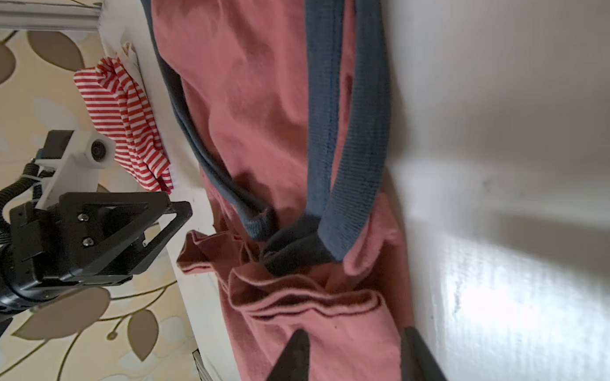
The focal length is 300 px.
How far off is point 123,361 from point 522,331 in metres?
0.86

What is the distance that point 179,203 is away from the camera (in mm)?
392

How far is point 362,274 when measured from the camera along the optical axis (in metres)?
0.13

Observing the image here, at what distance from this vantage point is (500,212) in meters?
0.09

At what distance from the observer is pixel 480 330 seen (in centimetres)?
10.5

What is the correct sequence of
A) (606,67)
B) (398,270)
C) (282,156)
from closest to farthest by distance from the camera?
(606,67) → (398,270) → (282,156)

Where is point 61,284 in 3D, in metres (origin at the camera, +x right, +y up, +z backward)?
(-0.207, -0.076, -0.298)

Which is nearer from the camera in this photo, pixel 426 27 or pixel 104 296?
pixel 426 27

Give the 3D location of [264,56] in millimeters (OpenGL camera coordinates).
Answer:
(-19, 63, -150)

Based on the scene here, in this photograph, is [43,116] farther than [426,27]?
Yes

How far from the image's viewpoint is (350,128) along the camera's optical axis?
0.364 ft

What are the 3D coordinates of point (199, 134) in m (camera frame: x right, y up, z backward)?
(-0.082, 0.043, -0.253)

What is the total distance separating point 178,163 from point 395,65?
37.1cm

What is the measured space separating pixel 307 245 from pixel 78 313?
716 millimetres

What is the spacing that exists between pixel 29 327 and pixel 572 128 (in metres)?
0.85

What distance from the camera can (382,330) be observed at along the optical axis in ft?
0.42

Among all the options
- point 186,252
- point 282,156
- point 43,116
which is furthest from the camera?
point 43,116

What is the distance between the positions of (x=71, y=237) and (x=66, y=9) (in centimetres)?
46.5

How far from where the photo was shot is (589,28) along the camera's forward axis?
0.06 m

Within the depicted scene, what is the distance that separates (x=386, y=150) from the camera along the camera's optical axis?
0.359 feet

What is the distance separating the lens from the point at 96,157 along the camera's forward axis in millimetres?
383

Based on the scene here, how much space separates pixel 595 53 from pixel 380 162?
0.220 feet

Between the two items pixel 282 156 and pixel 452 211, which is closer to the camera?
pixel 452 211
